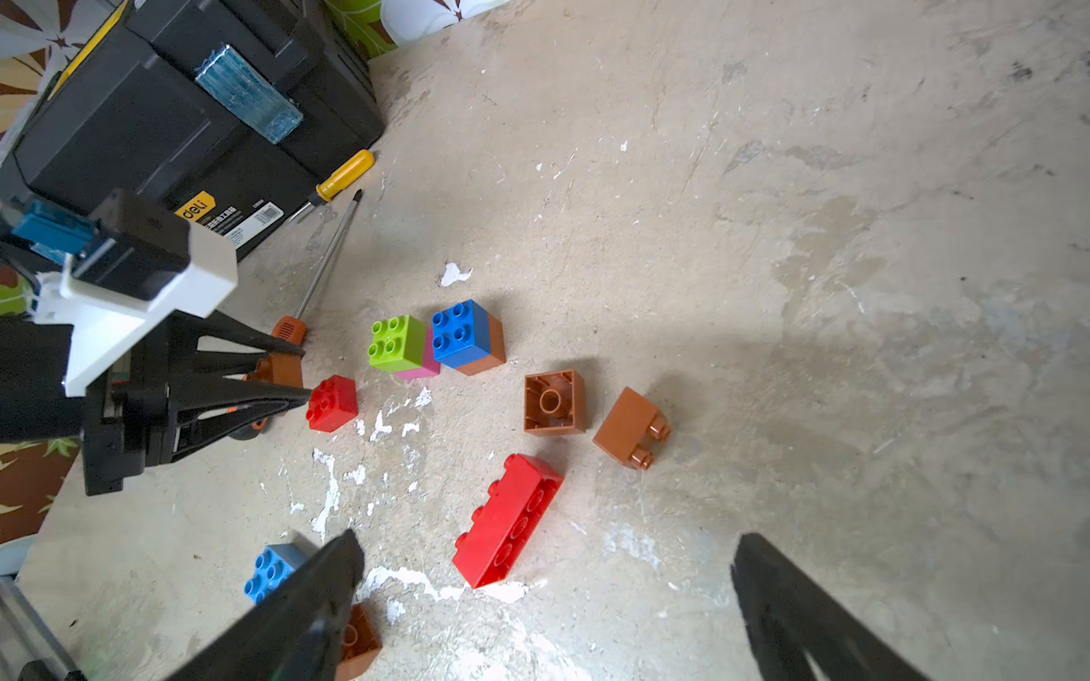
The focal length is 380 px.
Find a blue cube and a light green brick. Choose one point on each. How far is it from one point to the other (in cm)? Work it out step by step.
Blue cube: at (460, 334), depth ≈ 24.4 cm
Light green brick: at (395, 353), depth ≈ 26.1 cm
Gap across the image ≈ 4.9 cm
Depth gap = 26.1 - 24.4 = 1.7 cm
Total distance = √(gap across the image² + depth gap²) = √(4.9² + 1.7²) = 5.2 cm
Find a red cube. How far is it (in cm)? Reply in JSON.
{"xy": [331, 410], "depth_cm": 29.8}
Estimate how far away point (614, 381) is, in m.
0.231
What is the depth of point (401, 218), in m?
0.377
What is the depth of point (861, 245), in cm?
20.0
